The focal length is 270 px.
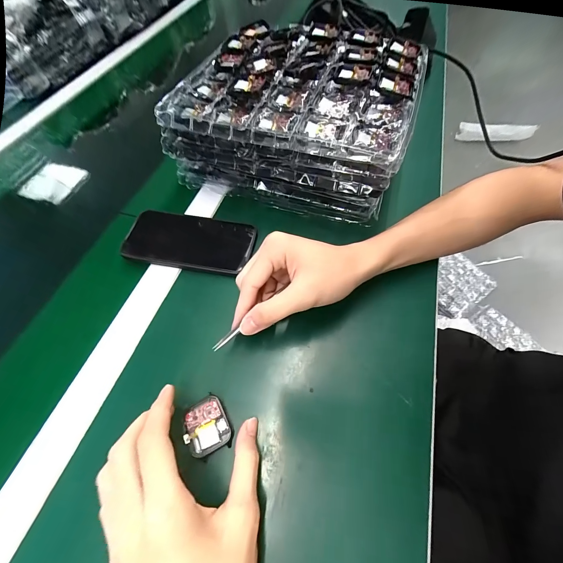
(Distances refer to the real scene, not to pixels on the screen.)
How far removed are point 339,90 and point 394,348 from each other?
31.5 cm

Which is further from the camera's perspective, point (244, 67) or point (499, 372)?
point (499, 372)

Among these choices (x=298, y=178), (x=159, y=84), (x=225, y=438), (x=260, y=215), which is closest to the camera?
(x=225, y=438)

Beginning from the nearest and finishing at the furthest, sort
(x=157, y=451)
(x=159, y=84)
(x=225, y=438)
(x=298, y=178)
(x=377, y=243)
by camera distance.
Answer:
(x=157, y=451) < (x=225, y=438) < (x=377, y=243) < (x=298, y=178) < (x=159, y=84)

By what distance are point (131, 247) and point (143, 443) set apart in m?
0.231

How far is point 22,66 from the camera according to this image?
0.534 metres

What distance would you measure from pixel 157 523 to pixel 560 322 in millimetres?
1535

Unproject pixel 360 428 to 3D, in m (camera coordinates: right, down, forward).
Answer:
(0.089, 0.167, 0.303)

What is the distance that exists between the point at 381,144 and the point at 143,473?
34.5 cm

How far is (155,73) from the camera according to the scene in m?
0.821

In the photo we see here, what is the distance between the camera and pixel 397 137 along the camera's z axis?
0.280 m

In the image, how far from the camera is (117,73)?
2.459 ft

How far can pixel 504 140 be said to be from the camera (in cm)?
136.2

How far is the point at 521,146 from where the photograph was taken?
4.630 ft

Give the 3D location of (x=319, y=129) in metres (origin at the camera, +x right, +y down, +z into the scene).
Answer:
(0.040, -0.162, 0.285)

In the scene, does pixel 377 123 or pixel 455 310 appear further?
pixel 455 310

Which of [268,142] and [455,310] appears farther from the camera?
[455,310]

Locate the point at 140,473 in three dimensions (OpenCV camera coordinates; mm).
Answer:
(-91, 124, 172)

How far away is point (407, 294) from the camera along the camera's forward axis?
1.013 feet

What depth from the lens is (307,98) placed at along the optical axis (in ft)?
1.028

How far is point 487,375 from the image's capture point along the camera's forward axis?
407mm

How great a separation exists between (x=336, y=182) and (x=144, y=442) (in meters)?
0.296

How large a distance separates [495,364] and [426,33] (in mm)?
692
